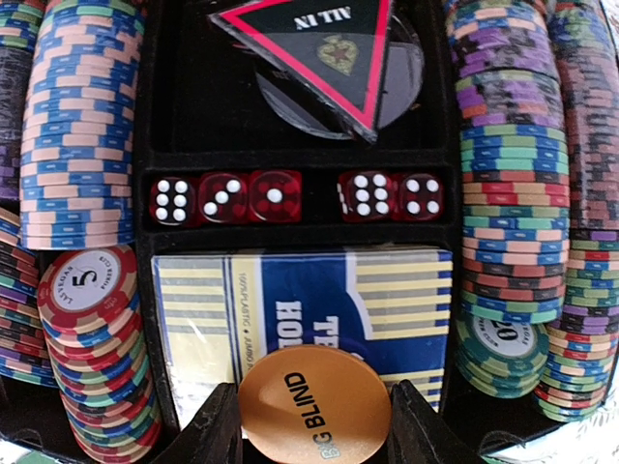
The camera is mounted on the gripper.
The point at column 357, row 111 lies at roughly 92 mm from the camera.
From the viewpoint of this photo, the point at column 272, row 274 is 92 mm away.
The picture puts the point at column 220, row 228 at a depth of 98 mm.
